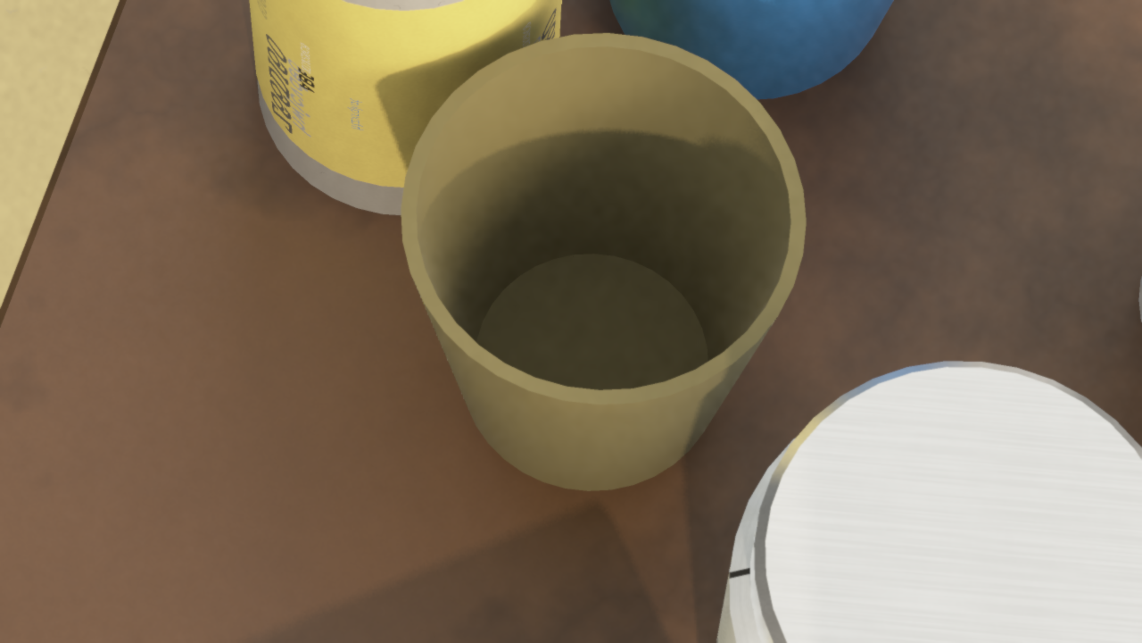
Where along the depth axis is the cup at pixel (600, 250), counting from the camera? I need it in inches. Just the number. 36.7
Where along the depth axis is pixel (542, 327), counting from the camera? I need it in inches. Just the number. 36.5
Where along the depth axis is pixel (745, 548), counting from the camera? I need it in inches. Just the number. 32.4
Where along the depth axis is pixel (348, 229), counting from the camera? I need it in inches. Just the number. 37.0
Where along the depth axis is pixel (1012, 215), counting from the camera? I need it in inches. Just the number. 37.2
